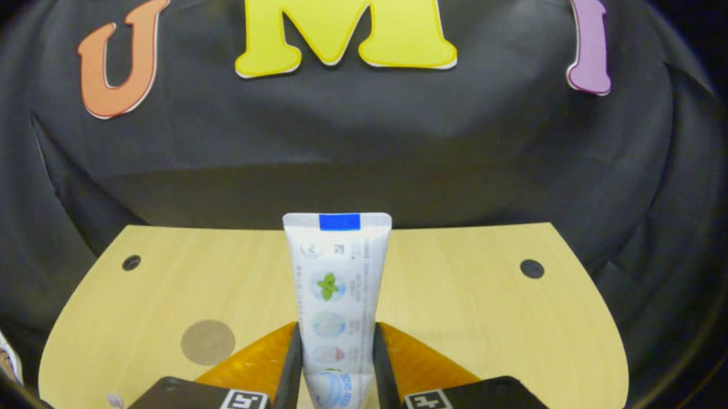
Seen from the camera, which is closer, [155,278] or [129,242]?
[155,278]

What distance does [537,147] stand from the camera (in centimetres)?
45.1

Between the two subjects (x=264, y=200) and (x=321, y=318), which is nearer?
(x=321, y=318)

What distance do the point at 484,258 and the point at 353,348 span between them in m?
0.470

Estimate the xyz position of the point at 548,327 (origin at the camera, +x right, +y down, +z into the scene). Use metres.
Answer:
(0.322, 0.229, 0.338)

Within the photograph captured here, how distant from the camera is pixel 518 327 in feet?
1.145

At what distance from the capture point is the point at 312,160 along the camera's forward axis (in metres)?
0.476

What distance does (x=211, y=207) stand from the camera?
53.8 cm

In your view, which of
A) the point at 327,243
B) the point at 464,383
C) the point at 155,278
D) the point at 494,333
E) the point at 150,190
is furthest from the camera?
the point at 150,190

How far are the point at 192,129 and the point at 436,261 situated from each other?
0.558 metres

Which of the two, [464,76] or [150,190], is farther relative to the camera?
[150,190]

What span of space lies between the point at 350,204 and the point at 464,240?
264 mm

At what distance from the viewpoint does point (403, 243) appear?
55.4cm

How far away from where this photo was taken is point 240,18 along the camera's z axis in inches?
12.89

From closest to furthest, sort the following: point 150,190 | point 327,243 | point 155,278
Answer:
point 327,243, point 155,278, point 150,190

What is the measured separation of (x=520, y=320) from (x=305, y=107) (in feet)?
1.787

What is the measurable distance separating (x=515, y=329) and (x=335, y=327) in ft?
1.262

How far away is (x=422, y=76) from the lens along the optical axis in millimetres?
388

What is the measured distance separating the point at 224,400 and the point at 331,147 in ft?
1.470

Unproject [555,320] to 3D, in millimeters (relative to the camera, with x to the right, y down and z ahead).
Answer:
(343, 222, 347)

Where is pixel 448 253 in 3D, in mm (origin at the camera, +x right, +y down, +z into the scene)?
(174, 111, 528)

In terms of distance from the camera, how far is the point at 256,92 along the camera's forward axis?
40.7 centimetres

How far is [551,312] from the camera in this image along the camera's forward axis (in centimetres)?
36.5
